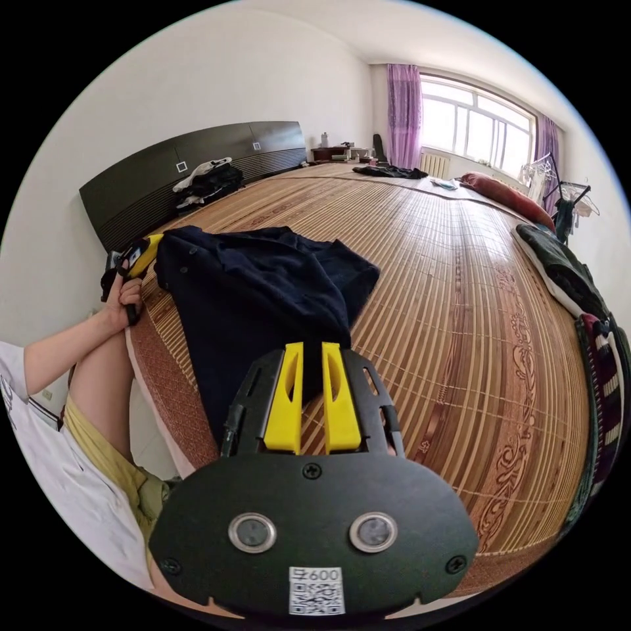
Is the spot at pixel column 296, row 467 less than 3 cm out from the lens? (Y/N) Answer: N
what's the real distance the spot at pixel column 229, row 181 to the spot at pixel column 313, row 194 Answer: 66.3 cm
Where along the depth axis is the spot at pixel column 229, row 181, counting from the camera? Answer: 88.7 cm
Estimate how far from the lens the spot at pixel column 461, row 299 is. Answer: 24.6 cm
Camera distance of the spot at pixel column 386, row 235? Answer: 40.2 cm
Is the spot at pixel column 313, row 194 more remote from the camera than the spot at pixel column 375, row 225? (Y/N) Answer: Y
